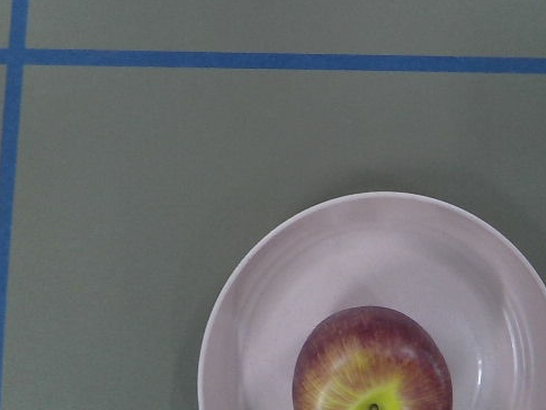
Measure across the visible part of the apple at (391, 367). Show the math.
Real span ≈ 7.2 cm
Edge pixels: (295, 367), (447, 367)
Span in the image = 447 − 295 = 152 px
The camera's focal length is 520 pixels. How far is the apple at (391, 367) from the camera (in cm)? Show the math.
Depth = focal length × real span ÷ span in the image = 520 × 7.2 ÷ 152 = 24.6 cm
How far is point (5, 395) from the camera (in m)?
0.30
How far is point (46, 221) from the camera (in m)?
0.31
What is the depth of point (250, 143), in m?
0.32
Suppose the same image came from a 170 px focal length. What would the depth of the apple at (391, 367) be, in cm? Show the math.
Depth = focal length × real span ÷ span in the image = 170 × 7.2 ÷ 152 = 8.1 cm
